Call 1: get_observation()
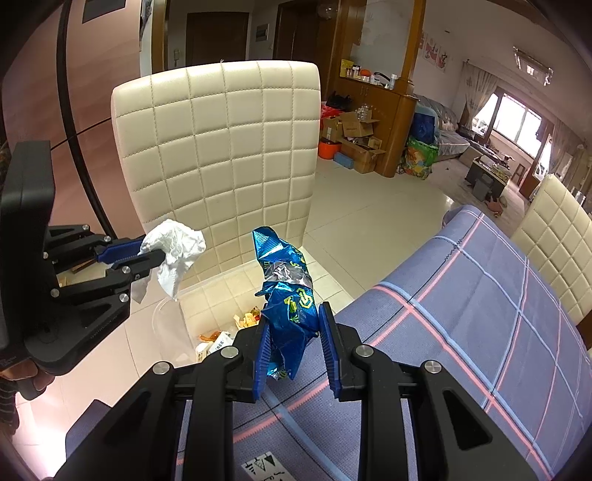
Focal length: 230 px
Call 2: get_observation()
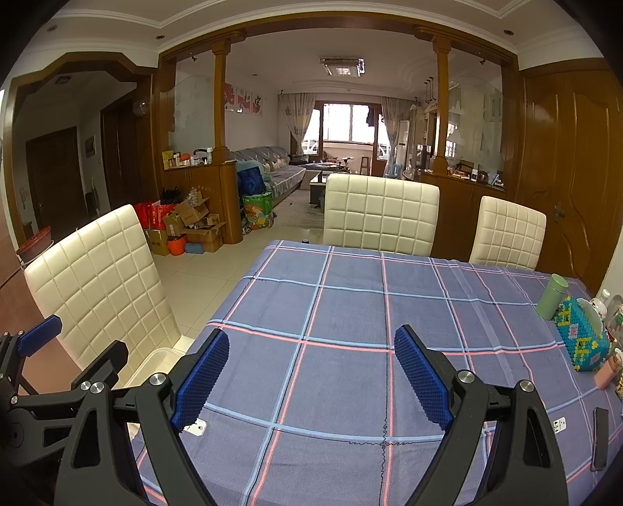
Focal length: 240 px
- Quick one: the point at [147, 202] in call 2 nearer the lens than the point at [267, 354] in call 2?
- No
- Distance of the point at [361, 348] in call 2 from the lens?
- About 38.4 centimeters
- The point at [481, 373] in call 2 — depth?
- About 30.9 centimeters
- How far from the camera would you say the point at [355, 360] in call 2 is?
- About 36.2 centimeters
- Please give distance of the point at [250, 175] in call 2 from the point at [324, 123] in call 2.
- About 351.1 centimeters
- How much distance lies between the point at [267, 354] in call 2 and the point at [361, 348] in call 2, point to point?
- About 15.7 centimeters
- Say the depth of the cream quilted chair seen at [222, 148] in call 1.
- About 35.4 centimeters
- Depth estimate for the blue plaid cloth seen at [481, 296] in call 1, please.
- About 23.0 centimeters
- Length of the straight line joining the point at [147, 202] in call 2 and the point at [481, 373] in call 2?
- About 310.3 centimeters
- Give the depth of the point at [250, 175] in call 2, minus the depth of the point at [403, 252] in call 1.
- 128.2 centimeters
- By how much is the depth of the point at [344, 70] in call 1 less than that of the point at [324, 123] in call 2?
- 327.0 centimeters
